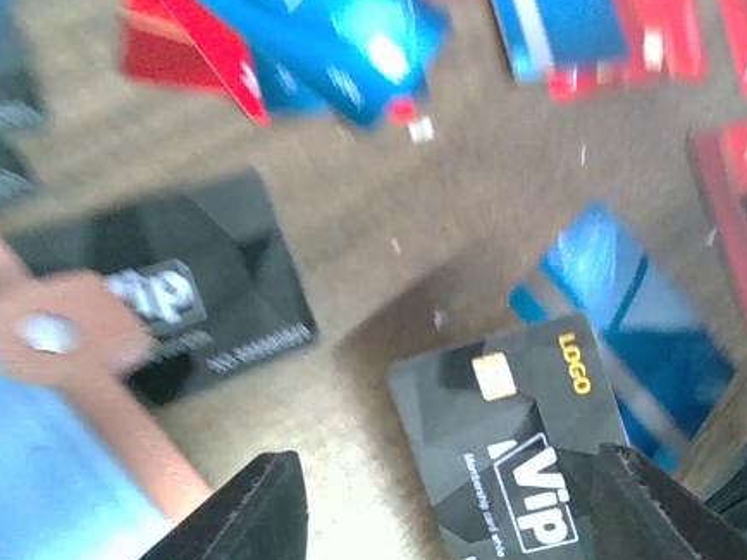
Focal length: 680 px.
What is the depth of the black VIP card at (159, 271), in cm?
17.9
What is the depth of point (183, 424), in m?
0.173
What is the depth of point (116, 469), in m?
0.157
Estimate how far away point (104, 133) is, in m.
0.178
